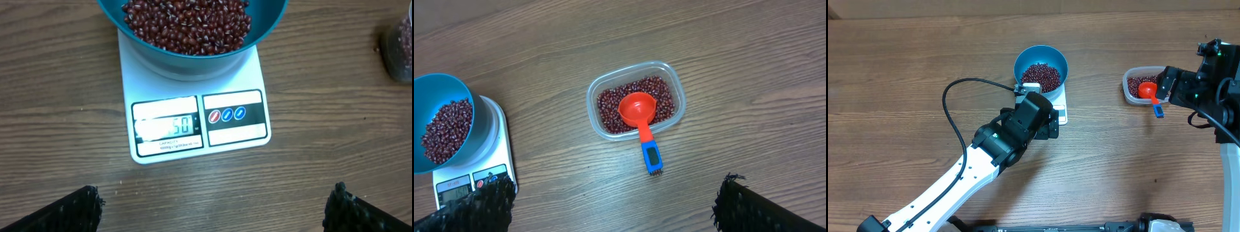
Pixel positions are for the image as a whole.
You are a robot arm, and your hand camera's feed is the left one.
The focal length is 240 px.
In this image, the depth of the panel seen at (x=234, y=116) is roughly two hundred sixty-two millimetres.
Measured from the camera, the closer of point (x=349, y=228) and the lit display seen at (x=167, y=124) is point (x=349, y=228).
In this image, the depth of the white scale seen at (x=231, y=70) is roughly two hundred sixty-seven millimetres.
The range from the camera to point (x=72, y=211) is eighty millimetres.
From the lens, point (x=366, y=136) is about three hundred two millimetres away.
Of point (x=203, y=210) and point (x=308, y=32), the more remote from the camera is point (x=308, y=32).
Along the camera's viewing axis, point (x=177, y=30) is two hundred twenty-seven millimetres out.
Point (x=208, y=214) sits two hundred fifty-five millimetres from the camera.
